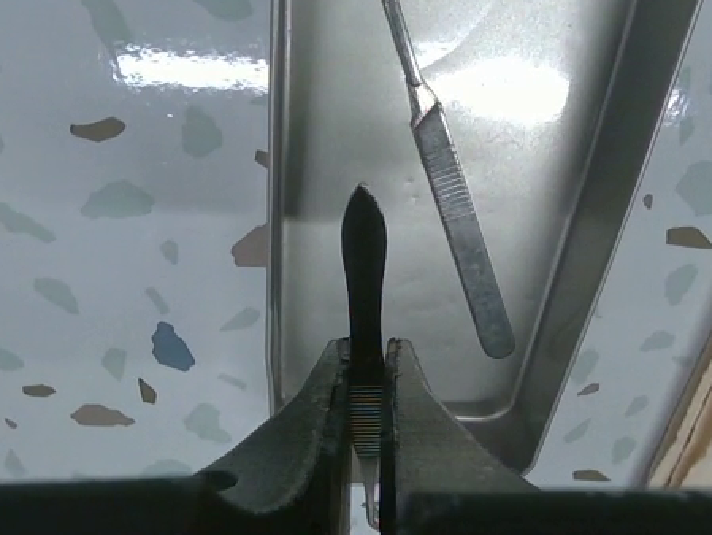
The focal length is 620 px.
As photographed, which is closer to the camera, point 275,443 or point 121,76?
point 275,443

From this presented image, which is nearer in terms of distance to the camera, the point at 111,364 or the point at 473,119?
the point at 473,119

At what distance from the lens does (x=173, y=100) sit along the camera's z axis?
0.16 meters

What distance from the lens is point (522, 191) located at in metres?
0.18

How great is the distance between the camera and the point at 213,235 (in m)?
0.19

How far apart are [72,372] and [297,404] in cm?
14.3

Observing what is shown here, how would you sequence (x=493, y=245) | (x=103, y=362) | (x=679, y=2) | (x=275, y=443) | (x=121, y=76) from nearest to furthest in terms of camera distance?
(x=275, y=443), (x=679, y=2), (x=121, y=76), (x=493, y=245), (x=103, y=362)

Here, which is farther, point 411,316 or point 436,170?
point 411,316

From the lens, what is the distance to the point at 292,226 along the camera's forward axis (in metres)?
0.18

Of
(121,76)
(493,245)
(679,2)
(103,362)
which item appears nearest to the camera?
(679,2)

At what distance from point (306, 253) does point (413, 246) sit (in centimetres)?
3.2

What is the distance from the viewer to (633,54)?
150 millimetres

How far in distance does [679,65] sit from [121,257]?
0.17 metres

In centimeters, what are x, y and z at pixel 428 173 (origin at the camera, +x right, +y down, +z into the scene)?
(2.1, -2.7, 17.4)

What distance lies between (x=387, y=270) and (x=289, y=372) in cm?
5.4

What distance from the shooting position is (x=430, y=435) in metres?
0.09

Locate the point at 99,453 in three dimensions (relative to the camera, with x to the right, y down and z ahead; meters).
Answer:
(-0.096, 0.069, 0.242)

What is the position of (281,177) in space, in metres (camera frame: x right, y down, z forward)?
(-0.020, -0.025, 0.174)

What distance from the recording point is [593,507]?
3.2 cm

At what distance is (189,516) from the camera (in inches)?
1.34

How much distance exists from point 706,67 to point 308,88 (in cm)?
10.6

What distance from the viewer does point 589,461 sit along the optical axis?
0.25 m

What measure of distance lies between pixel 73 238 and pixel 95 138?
0.03m
